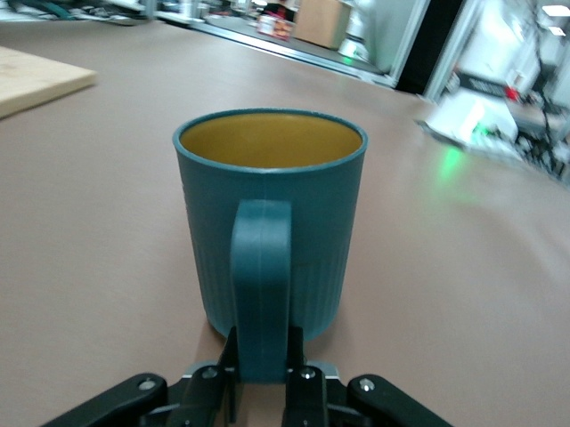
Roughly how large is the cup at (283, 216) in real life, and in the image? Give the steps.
True size ≈ 10.8 cm
Edges: (264, 108), (306, 338)
Size in pixels = √((306 − 264)² + (338 − 108)²) = 234 px
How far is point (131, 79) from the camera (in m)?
0.565
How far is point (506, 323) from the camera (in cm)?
25.8
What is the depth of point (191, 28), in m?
1.632
